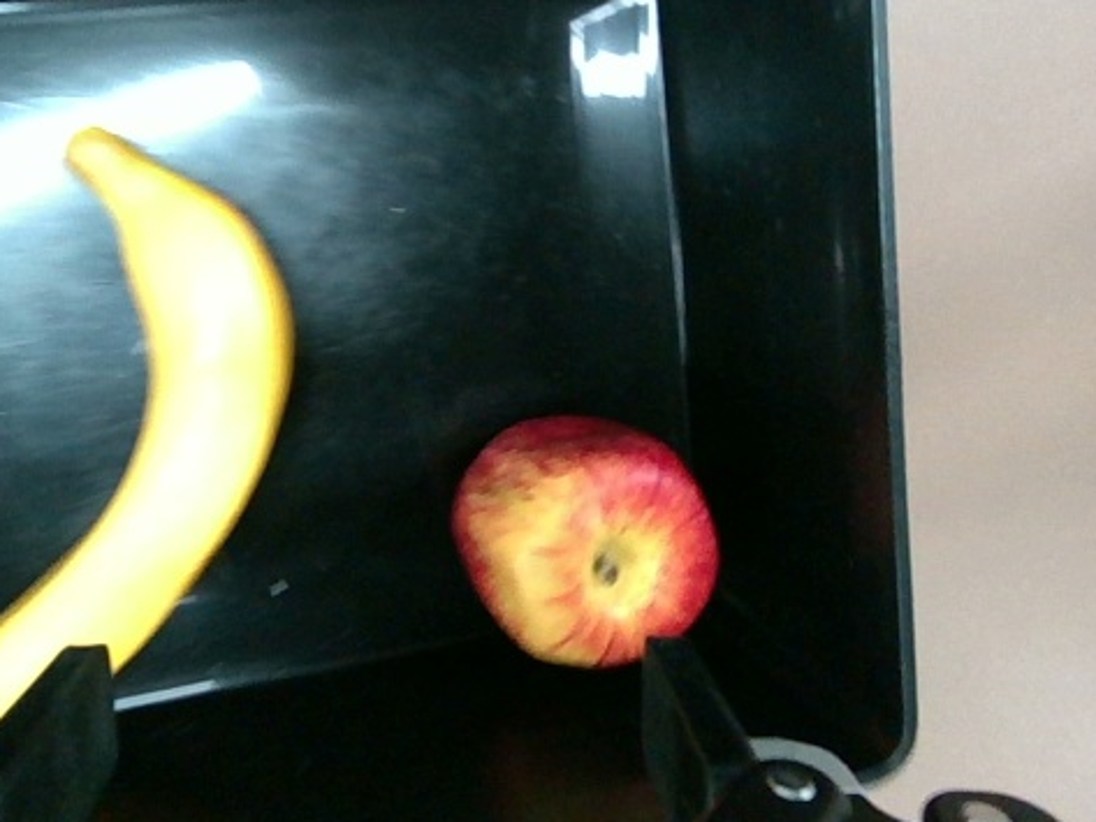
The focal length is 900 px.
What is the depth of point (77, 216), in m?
0.27
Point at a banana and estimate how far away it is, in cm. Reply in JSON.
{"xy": [209, 292], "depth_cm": 24.8}
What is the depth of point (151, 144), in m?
0.27
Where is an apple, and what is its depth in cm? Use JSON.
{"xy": [585, 536], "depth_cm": 23.9}
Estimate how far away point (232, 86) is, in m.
0.27
